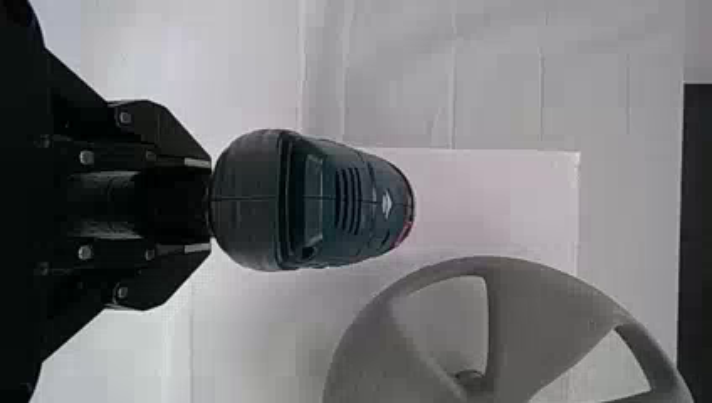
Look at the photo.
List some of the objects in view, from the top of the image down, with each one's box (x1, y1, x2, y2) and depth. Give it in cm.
- white paper sheet: [34, 0, 683, 403]; 93.8 cm
- white paper sheet: [191, 149, 578, 403]; 38.0 cm
- gray plastic wheel: [322, 257, 694, 403]; 27.7 cm

